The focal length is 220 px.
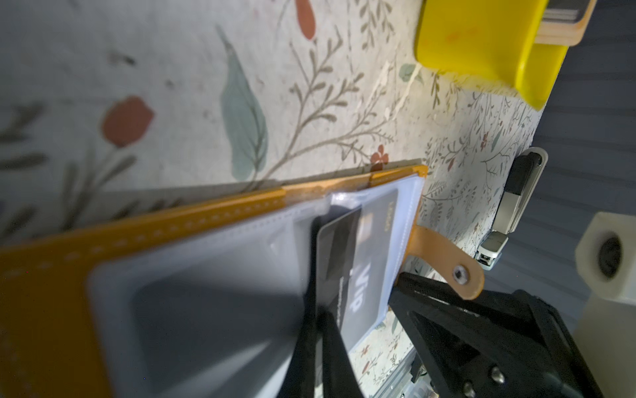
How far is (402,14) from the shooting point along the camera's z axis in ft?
0.280

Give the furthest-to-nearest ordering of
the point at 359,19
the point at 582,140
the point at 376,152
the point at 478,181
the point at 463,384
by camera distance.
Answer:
the point at 582,140 → the point at 478,181 → the point at 463,384 → the point at 376,152 → the point at 359,19

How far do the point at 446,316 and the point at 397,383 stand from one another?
0.779 ft

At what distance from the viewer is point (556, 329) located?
13.4 centimetres

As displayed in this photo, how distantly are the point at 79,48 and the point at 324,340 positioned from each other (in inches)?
3.62

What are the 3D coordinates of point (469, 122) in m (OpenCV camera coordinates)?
(0.119, -0.057, 0.175)

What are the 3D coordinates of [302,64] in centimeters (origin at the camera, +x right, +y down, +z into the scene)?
(-0.4, -3.6, 6.4)

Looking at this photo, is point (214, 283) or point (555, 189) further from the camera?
point (555, 189)

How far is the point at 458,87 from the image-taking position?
14.0 centimetres

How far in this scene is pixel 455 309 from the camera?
0.133 metres

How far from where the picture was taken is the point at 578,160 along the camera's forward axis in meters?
0.449

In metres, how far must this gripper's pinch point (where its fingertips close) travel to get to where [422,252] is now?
0.086

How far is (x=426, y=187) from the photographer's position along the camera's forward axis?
6.14 inches

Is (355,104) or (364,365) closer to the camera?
(355,104)

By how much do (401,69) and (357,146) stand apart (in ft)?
0.121

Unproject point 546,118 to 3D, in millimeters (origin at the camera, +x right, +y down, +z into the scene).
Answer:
(486, -160, 473)

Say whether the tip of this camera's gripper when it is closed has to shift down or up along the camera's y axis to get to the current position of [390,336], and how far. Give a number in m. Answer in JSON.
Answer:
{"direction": "down", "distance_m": 0.069}

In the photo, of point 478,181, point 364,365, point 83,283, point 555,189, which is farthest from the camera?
point 555,189

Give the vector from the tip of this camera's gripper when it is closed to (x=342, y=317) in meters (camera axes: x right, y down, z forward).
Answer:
(0.012, 0.002, 0.012)

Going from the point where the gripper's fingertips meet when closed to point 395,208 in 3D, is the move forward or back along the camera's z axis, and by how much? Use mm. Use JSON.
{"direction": "forward", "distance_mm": 22}

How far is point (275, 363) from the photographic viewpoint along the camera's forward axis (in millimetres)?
85

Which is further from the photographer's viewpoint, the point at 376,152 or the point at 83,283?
the point at 376,152

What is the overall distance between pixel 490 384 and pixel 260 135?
0.169m

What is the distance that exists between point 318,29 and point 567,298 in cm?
73.7

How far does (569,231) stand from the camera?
0.471 m

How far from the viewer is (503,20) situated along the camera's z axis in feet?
0.213

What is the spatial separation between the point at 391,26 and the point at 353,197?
0.201 ft
